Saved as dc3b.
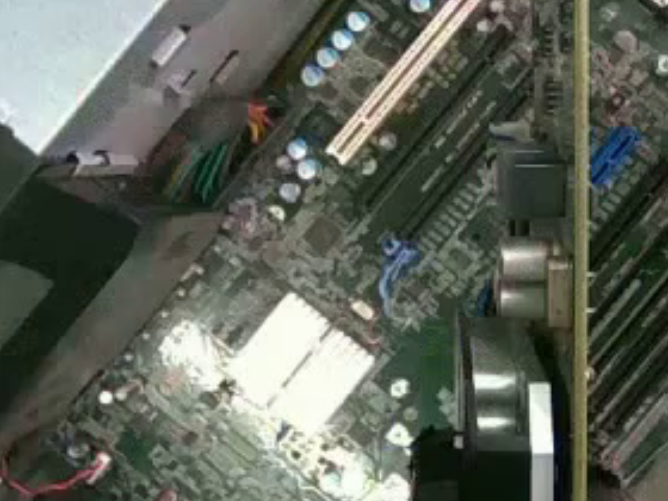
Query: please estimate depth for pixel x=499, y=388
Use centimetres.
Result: Roughly 12.7 centimeters
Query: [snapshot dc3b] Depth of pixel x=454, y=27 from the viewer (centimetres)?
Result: Roughly 36.3 centimeters
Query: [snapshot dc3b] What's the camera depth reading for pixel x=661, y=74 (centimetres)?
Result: Roughly 35.5 centimeters
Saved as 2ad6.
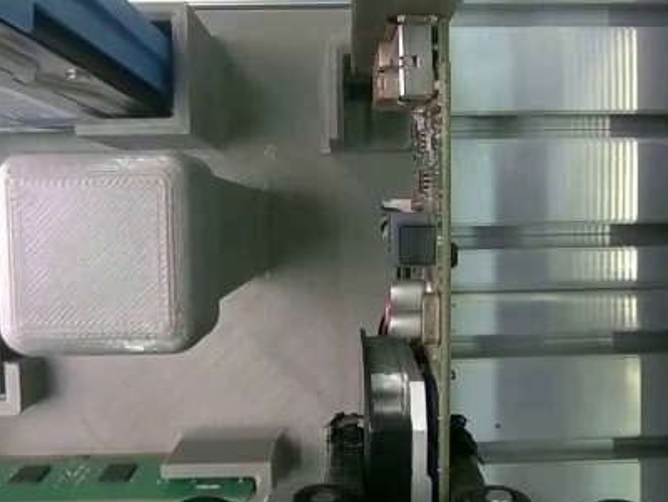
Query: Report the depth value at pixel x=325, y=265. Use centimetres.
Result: Roughly 23.5 centimeters
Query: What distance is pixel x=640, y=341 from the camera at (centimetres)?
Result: Roughly 23.6 centimeters
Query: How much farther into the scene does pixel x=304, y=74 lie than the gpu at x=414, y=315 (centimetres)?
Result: Roughly 8.9 centimeters
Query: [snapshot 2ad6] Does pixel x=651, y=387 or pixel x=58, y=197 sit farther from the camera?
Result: Pixel x=651, y=387
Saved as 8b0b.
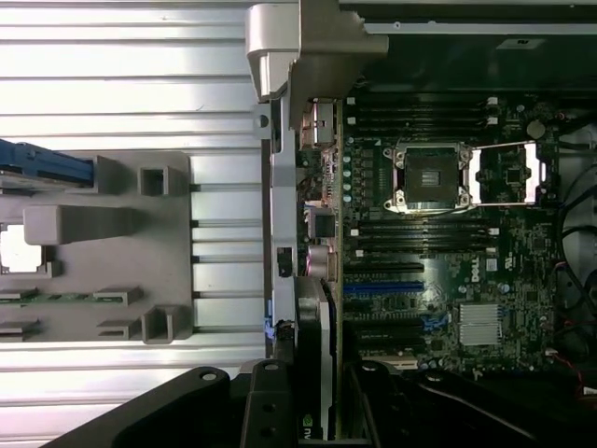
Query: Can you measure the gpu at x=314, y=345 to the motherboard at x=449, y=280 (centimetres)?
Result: Roughly 31.6 centimeters
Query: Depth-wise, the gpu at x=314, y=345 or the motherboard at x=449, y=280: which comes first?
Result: The gpu
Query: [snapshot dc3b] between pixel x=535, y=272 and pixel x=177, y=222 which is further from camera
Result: Pixel x=177, y=222
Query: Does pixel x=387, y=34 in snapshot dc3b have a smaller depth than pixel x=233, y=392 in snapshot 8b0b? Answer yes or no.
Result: No
